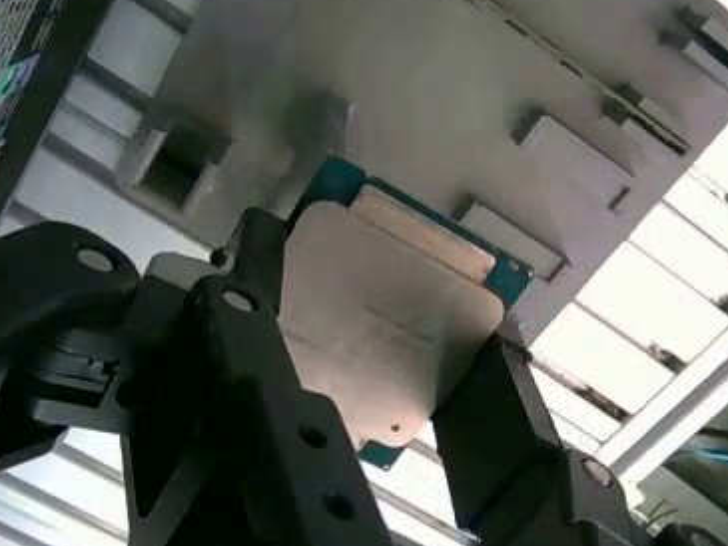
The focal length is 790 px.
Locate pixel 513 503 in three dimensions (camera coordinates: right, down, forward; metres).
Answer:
(0.024, 0.036, 0.123)

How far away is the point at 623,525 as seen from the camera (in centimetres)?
10.9

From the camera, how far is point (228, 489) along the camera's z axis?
8.6 centimetres

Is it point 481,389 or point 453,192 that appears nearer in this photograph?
point 481,389

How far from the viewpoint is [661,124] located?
1.107 feet

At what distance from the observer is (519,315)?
397mm

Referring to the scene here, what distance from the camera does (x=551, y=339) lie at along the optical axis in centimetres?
41.0

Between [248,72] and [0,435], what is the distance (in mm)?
275

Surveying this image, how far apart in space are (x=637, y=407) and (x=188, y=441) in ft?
1.24

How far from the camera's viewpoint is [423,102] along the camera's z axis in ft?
1.16

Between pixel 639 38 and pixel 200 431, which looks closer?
pixel 200 431

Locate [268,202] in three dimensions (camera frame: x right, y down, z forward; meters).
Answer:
(-0.045, -0.032, 0.369)

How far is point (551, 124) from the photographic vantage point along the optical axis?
0.35 meters

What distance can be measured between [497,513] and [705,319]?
1.055ft

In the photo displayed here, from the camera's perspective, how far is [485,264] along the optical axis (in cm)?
14.4

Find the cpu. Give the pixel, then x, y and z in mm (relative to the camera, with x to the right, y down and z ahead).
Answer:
[397,323], at (6, 9, 144)

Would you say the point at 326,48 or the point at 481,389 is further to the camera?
the point at 326,48

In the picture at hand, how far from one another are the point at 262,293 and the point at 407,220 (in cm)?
3.5
